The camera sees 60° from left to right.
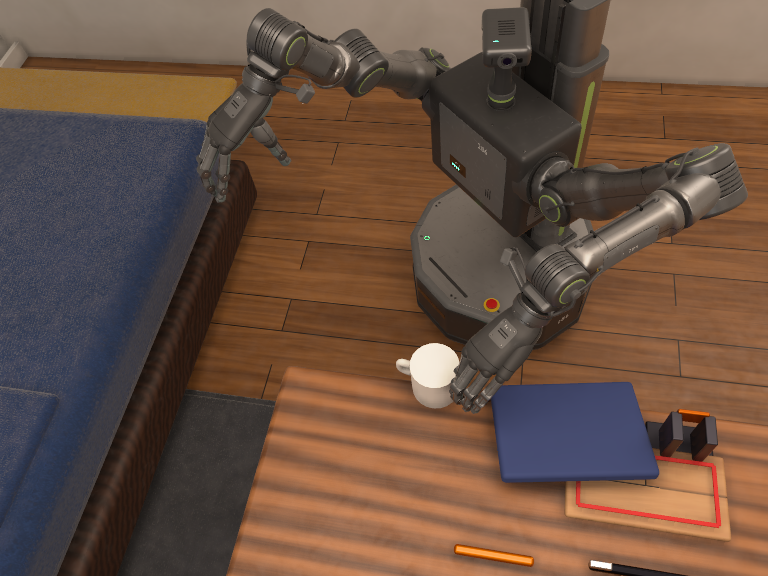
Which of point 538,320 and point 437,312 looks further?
point 437,312

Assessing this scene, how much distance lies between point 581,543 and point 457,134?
996mm

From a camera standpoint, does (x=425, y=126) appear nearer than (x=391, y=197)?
No

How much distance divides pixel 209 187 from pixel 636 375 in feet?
4.899

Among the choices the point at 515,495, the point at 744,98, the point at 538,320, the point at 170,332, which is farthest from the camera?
the point at 744,98

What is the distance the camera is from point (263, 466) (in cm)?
120.7

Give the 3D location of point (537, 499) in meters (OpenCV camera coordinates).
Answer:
(0.262, 0.361, 1.129)

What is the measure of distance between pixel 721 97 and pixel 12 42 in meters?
3.273

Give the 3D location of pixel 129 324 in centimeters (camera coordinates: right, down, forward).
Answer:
(-70.4, 10.1, 182.8)

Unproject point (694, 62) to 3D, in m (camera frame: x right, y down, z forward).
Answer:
(1.254, -0.911, 2.669)

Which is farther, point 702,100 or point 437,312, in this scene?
point 702,100

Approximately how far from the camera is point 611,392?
1199 mm

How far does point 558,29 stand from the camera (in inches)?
56.57

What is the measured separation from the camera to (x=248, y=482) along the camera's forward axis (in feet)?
6.450

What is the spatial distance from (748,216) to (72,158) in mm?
2331

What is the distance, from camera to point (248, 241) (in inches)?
98.90

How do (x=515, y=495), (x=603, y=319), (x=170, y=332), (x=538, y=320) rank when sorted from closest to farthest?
(x=538, y=320) < (x=515, y=495) < (x=170, y=332) < (x=603, y=319)

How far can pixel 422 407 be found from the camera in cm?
124.1

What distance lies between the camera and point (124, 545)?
184.3 centimetres

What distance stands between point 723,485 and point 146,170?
5.868 ft

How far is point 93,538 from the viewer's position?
1.712 meters

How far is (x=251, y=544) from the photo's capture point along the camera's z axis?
113.3cm

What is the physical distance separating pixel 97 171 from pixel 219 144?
1.207 m
